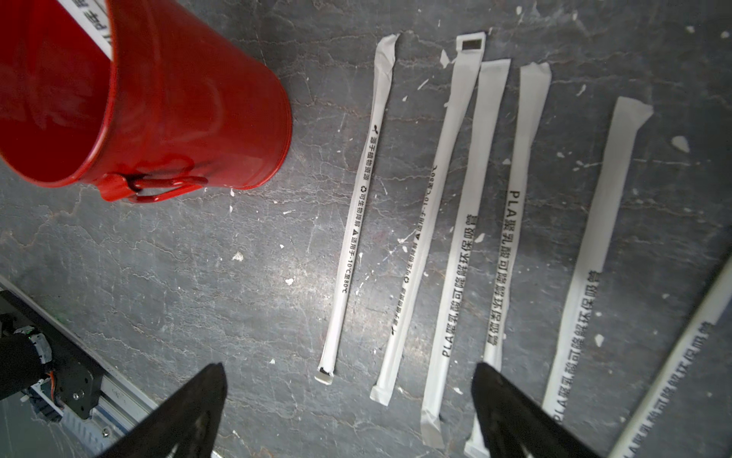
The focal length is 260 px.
From the wrist cam's viewpoint, getting the tool on the red can located at (176, 116) means going up.
From the lens, the red can located at (176, 116) is about 11.1 centimeters away.
The off-center distance of the red can located at (176, 116) from the gripper centerline is 7.7 centimeters left.
